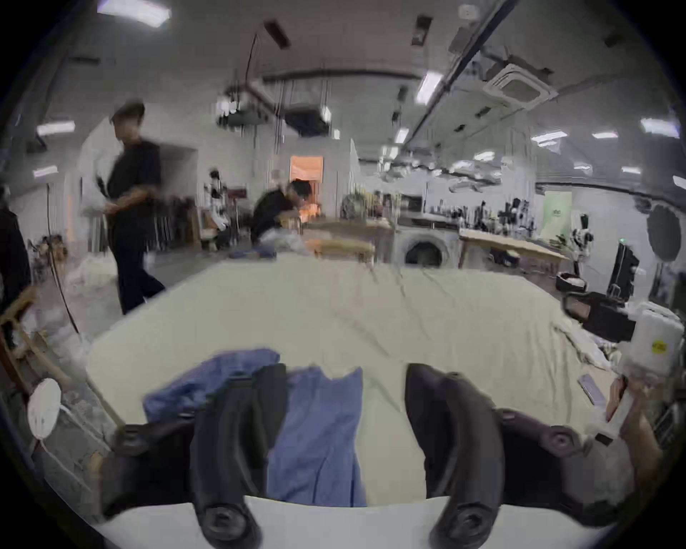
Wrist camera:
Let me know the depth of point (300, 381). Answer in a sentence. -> From the viewpoint of this photo, point (300, 381) is 0.36 meters away.
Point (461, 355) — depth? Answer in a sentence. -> By my estimate, point (461, 355) is 0.46 meters from the camera.
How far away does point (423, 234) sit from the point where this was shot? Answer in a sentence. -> The range from the camera to point (423, 234) is 1.60 meters.
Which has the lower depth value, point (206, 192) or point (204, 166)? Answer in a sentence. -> Looking at point (206, 192) and point (204, 166), what sits nearer the lens is point (206, 192).
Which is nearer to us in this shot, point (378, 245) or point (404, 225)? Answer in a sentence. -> Comparing point (378, 245) with point (404, 225), the nearer to the camera is point (404, 225).
